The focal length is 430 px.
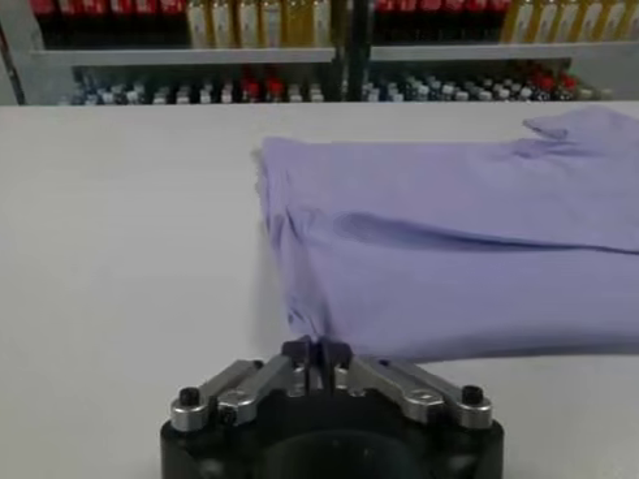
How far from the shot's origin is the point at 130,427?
7.73 inches

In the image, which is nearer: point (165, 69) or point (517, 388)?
point (517, 388)

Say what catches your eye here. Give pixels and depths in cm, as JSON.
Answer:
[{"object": "shirt", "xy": [486, 233], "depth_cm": 33.6}]

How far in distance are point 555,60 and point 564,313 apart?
1.764 m

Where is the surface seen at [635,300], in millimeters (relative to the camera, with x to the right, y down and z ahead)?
(203, 39, 288)

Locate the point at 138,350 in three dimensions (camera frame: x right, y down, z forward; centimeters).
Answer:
(-10.2, 6.3, 23.4)

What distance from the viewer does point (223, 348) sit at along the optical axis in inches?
9.41

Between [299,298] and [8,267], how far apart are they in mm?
207

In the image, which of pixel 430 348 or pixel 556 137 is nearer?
pixel 430 348

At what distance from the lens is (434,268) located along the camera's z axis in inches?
11.86

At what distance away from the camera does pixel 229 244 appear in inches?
12.67

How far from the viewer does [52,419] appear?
0.645 feet

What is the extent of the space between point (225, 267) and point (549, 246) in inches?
9.51

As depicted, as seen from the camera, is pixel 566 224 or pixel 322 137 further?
pixel 322 137

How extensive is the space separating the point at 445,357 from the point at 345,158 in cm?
24.9

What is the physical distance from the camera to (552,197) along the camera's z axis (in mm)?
401

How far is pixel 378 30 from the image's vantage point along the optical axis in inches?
52.10

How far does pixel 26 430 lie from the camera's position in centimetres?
19.1
